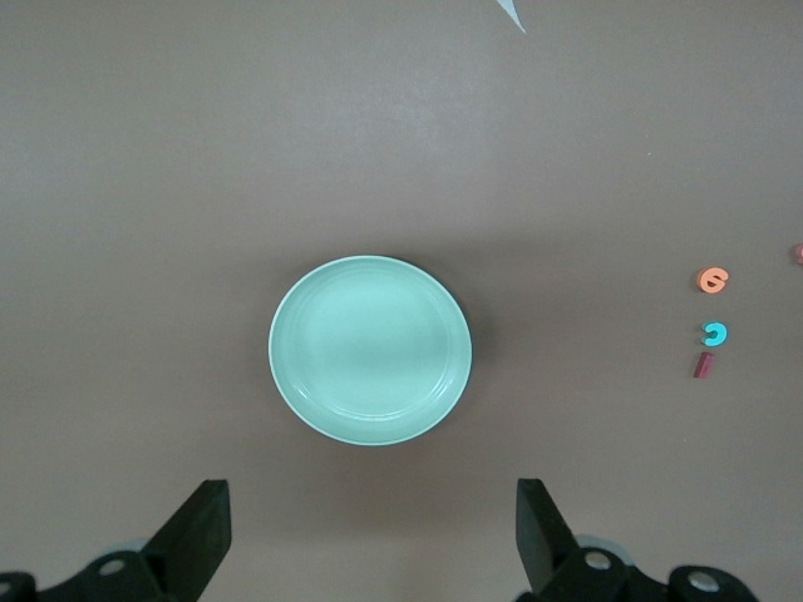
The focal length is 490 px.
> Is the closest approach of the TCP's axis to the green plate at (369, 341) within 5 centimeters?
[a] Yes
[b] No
a
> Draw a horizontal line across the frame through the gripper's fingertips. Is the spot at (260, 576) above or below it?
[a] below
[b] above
a
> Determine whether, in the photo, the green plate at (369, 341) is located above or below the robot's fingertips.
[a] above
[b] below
a
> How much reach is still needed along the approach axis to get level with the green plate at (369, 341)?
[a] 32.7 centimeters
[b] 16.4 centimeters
a
